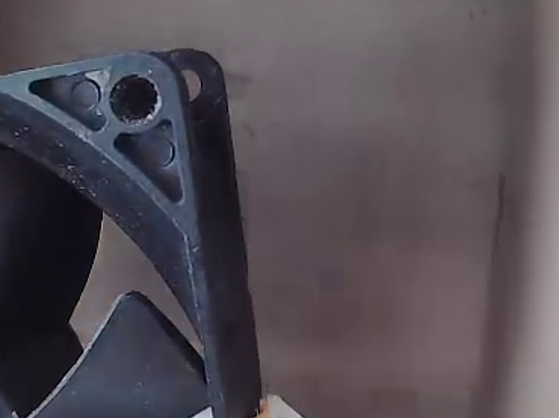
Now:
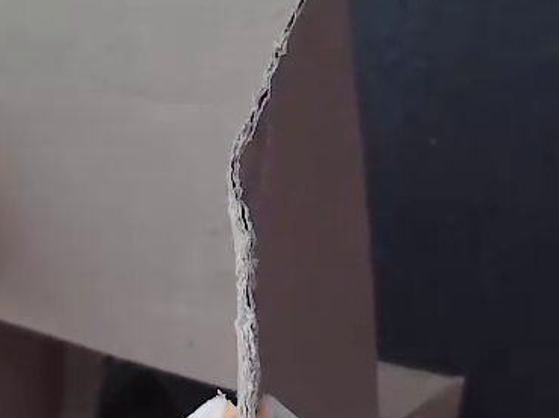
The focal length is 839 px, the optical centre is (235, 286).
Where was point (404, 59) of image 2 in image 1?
out of view
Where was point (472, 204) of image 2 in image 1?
out of view
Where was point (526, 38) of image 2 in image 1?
out of view
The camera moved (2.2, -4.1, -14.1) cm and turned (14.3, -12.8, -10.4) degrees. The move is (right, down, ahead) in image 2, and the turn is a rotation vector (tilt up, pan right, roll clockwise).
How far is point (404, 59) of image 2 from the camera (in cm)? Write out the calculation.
Same point in image 1: out of view, so can't triangulate
Estimated depth: about 29.2 cm
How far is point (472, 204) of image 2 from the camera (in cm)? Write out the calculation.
Same point in image 1: out of view, so can't triangulate
Estimated depth: about 28.2 cm
